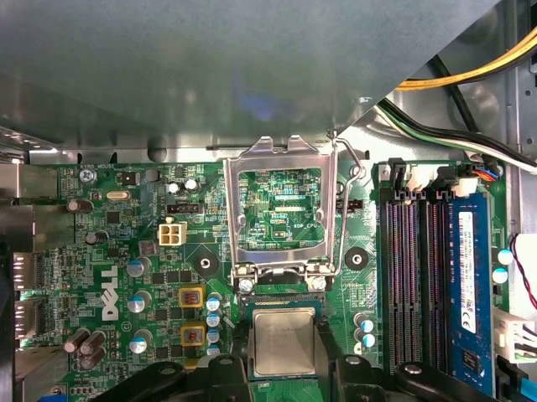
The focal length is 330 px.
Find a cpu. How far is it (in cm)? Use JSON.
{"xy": [284, 342], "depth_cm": 15.8}
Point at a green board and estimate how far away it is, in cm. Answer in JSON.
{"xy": [126, 252], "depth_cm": 16.1}
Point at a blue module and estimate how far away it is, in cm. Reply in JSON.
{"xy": [469, 284], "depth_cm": 14.8}
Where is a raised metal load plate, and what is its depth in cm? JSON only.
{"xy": [278, 202], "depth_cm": 16.6}
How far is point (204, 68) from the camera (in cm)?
7.5
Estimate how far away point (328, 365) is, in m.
0.12
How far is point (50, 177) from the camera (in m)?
0.15
